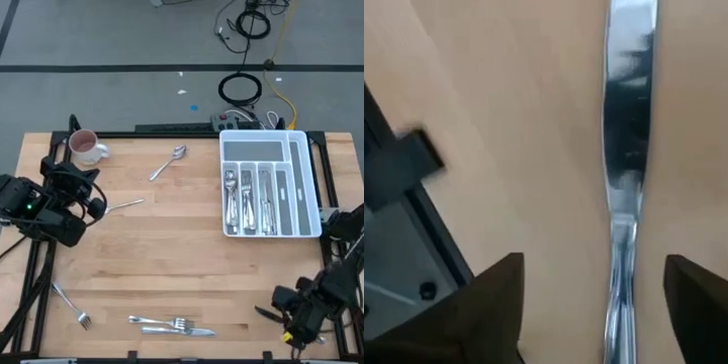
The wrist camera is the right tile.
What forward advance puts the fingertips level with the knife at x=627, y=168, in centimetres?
5 centimetres
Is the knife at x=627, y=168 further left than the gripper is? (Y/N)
N
